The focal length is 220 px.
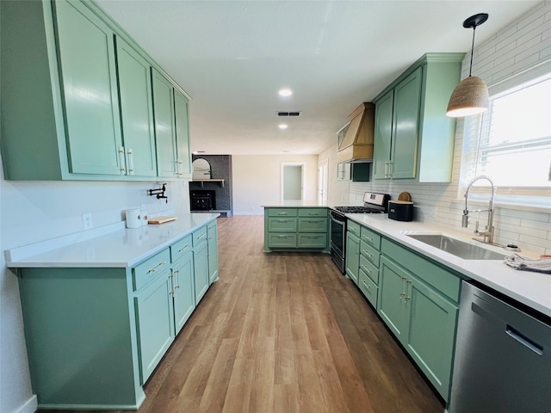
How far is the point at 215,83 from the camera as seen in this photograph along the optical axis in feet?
7.97

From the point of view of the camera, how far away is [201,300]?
98.6 inches

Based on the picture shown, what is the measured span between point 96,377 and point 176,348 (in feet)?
1.89

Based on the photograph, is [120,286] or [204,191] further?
[204,191]

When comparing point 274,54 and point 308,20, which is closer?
point 308,20

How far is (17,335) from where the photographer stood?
123 cm

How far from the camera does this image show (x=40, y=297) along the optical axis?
4.08ft

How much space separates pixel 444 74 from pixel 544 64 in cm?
68

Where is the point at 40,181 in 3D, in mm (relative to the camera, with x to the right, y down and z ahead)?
(-1408, -147, 1332)

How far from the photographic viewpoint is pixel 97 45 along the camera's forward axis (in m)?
1.41

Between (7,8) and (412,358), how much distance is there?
10.2 feet

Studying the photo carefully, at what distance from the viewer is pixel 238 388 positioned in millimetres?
1454

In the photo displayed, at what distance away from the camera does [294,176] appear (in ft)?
32.8

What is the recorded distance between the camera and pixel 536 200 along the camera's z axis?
140 cm

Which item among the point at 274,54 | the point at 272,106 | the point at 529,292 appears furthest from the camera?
the point at 272,106

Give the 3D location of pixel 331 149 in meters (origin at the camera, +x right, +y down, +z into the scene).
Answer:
(1.60, -1.62, 6.31)

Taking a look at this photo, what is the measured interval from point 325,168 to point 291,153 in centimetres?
158

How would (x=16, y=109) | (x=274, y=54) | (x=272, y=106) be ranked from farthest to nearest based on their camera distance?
1. (x=272, y=106)
2. (x=274, y=54)
3. (x=16, y=109)

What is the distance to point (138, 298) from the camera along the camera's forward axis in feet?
4.28

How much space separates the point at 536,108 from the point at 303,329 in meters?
2.35

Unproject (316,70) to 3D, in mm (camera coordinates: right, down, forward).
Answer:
(392, -1308, 2135)

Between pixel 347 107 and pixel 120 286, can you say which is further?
pixel 347 107

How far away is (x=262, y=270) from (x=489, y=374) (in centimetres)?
266
